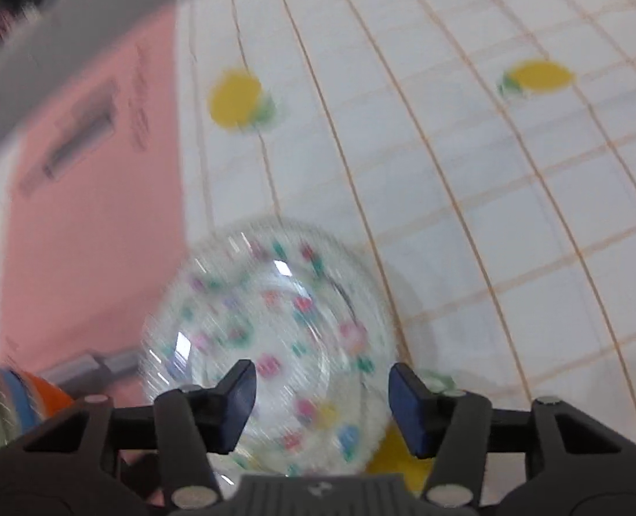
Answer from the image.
Operator: Note to self: check how much farther point (418, 13) is from the camera than point (376, 431).
A. 9.6 centimetres B. 4.9 centimetres C. 18.6 centimetres
Robot: A. 9.6 centimetres
Operator: Note to self: check how much farther point (599, 391) is from the camera than point (217, 417).
A. 12.2 centimetres B. 6.8 centimetres
Robot: B. 6.8 centimetres
Operator: Note to self: check how much farther point (337, 62) is from the camera than point (612, 332).
A. 24.0 centimetres B. 11.8 centimetres C. 49.0 centimetres D. 99.9 centimetres
Robot: B. 11.8 centimetres
Operator: depth of point (523, 311)
A. 28.3 centimetres B. 13.2 centimetres C. 9.0 centimetres D. 19.3 centimetres
Robot: D. 19.3 centimetres
